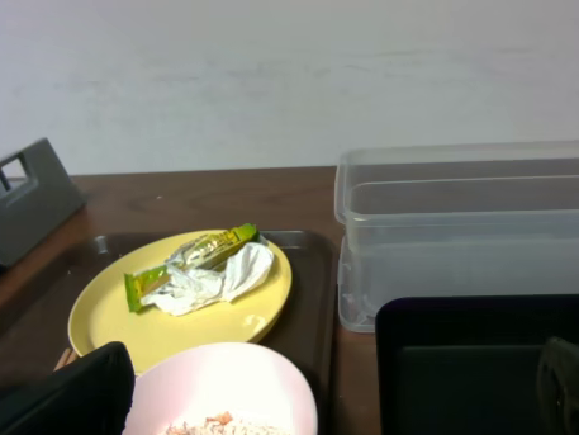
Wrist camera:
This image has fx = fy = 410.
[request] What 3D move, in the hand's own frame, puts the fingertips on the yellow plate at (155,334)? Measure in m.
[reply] left by 0.142 m, down by 0.148 m, forward by 0.196 m
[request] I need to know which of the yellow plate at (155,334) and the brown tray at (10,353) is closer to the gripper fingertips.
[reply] the yellow plate
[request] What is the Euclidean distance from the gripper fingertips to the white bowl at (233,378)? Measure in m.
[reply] roughly 0.192 m
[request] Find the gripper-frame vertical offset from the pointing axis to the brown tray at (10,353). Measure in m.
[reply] down by 0.161 m
